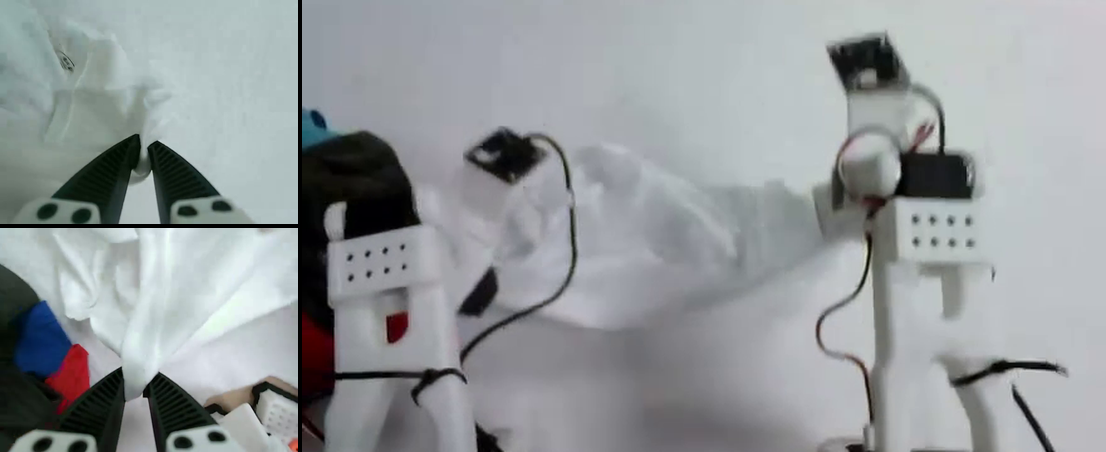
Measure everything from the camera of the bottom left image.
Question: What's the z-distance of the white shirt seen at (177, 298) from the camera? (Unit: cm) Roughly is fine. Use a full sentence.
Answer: The white shirt seen at (177, 298) appears at a camera distance of 15 centimetres.

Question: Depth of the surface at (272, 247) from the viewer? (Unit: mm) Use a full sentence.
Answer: Relative to the camera, the surface at (272, 247) sits at a depth of 151 millimetres.

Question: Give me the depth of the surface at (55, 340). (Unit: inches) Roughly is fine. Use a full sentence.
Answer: In this image, the depth of the surface at (55, 340) is roughly 7 inches.

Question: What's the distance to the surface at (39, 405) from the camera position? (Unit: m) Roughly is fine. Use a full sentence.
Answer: Relative to the camera, the surface at (39, 405) sits at a depth of 0.16 metres.

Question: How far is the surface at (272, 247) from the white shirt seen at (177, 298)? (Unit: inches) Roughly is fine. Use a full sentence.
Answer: In the real scene, the surface at (272, 247) and the white shirt seen at (177, 298) are separated by 3 inches, point to point.

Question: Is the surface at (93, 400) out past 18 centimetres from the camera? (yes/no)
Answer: No.

